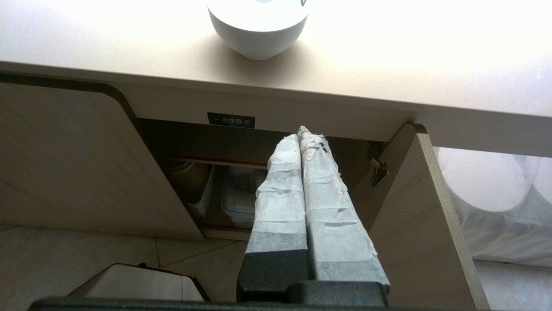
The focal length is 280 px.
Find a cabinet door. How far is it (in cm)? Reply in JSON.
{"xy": [424, 224], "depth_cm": 34.6}
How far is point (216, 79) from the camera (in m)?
0.325
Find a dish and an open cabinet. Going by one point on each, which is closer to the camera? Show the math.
Dish: at (258, 35), depth ≈ 28.3 cm
Open cabinet: at (206, 172), depth ≈ 96.3 cm
Depths: 28.3 < 96.3
Answer: dish
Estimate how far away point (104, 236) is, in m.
1.175
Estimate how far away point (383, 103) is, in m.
0.335
